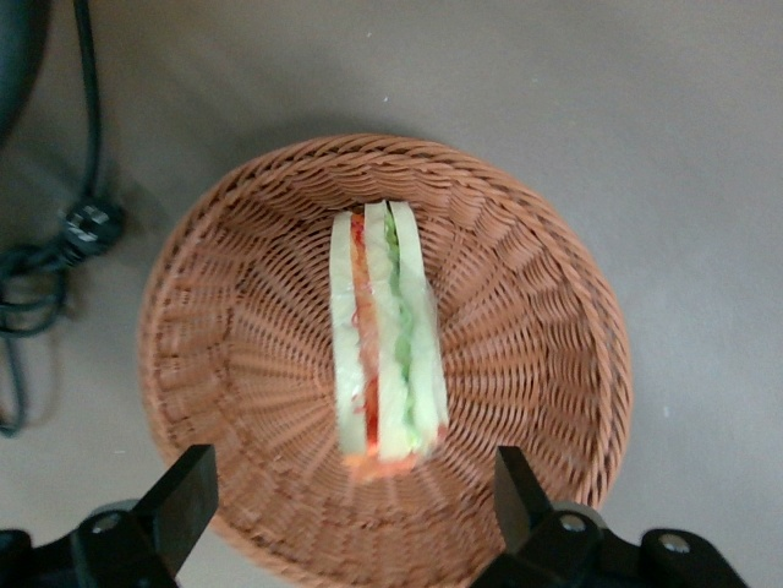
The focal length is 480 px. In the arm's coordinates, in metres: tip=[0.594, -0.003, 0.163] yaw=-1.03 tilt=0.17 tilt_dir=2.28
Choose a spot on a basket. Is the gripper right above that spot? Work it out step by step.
Basket: at (239, 319)
Going straight down, the gripper lands at: (391, 384)
Offset right in the image ≈ -0.120 m
Offset up in the image ≈ 0.009 m
Image right, in the arm's axes = (cos(yaw), sin(yaw)) = (cos(-1.03), sin(-1.03)) = (0.515, -0.857)
Image up, in the arm's axes = (-sin(yaw), cos(yaw)) = (0.857, 0.515)
Move = offset right × image right + offset up × image up = -0.120 × (0.515, -0.857) + 0.009 × (0.857, 0.515) = (-0.054, 0.107) m
New position = tip + move = (0.594, -0.003) + (-0.054, 0.107) = (0.540, 0.104) m
Length of the move = √((-0.054)² + 0.107²) = 0.120 m
Lined up (within 0.02 m)? 0.120 ≥ 0.02, so no
